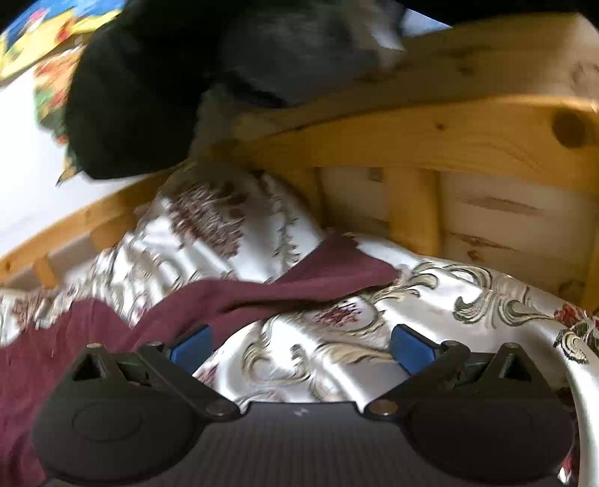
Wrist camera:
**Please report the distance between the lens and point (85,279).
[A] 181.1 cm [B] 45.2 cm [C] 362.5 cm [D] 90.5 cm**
[B]

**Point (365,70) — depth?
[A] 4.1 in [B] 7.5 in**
[B]

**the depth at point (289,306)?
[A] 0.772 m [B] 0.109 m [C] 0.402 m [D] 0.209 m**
[D]

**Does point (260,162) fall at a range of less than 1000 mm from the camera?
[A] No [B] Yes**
[B]

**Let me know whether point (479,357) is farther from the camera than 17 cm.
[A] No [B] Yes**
[A]

